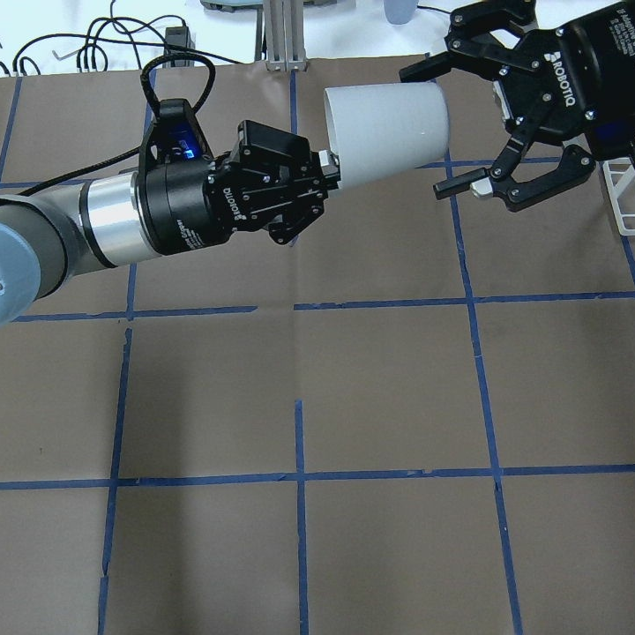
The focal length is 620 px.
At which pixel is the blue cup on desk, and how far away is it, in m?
(397, 11), 1.180 m
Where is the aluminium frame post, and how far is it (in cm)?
(284, 19), 97.3 cm
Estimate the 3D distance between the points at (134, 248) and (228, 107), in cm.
61.6
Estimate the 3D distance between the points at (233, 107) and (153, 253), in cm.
60.9
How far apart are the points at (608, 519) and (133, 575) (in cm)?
57.9
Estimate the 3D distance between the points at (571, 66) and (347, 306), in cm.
49.5
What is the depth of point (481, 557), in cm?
73.6
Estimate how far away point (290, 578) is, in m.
0.738
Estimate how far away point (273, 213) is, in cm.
51.6
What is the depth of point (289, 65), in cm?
105.1
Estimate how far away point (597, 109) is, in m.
0.415
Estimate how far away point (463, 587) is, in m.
0.721
